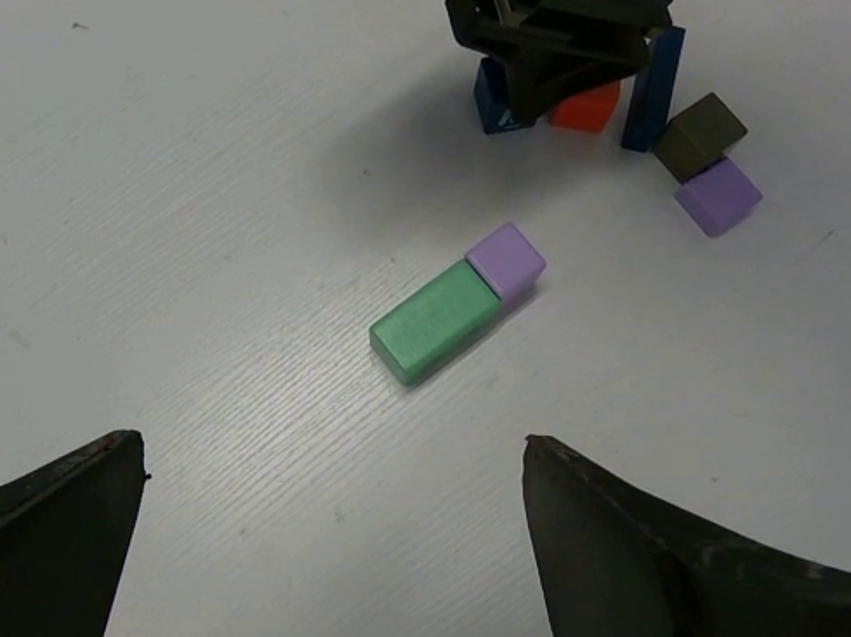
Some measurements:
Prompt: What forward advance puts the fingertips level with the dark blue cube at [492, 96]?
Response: 10.2 in from the fingertips.

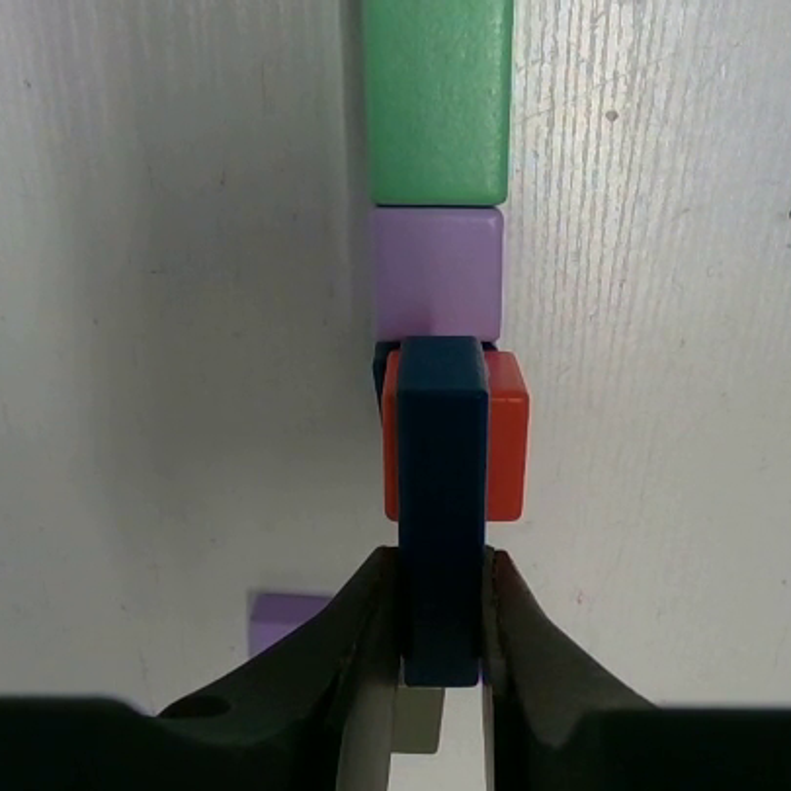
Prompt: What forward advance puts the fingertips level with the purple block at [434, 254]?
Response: 2.5 in from the fingertips.

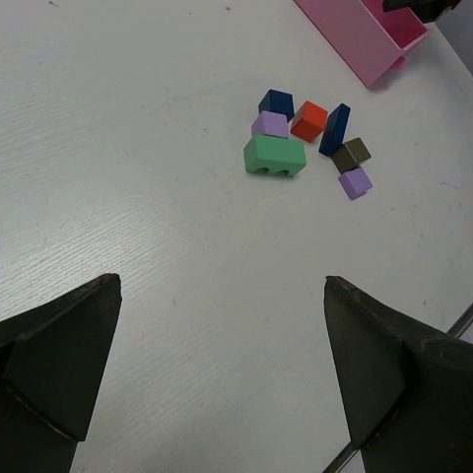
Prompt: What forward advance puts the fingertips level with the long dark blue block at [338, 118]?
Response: 12.6 in from the fingertips.

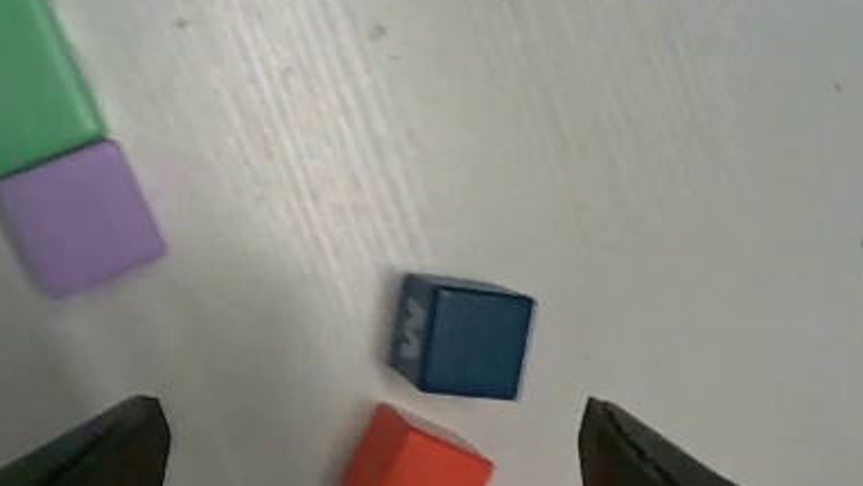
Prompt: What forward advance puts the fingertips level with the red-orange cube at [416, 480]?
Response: 1.5 in from the fingertips.

